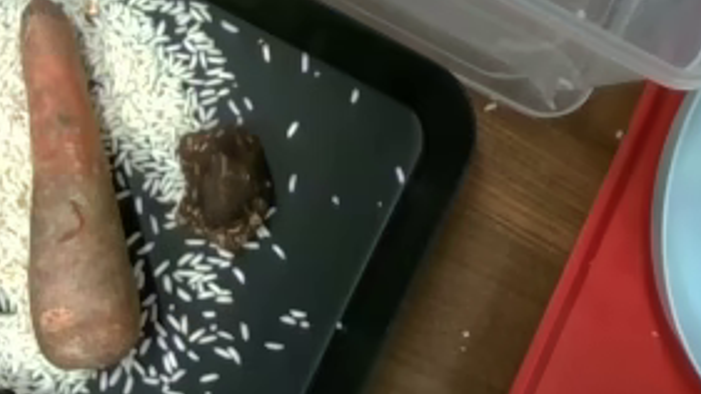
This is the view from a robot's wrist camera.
* **measured depth of the point at (51,352):** 10.8 inches
* **the point at (263,220) depth:** 12.0 inches
* **measured depth of the point at (567,185):** 12.8 inches
* **the point at (550,11) depth estimate:** 8.4 inches
* **the point at (26,248) camera distance:** 11.7 inches
* **camera-to-point at (372,223) distance:** 12.3 inches
* **true distance the point at (51,352) to the point at (567,185):** 7.8 inches
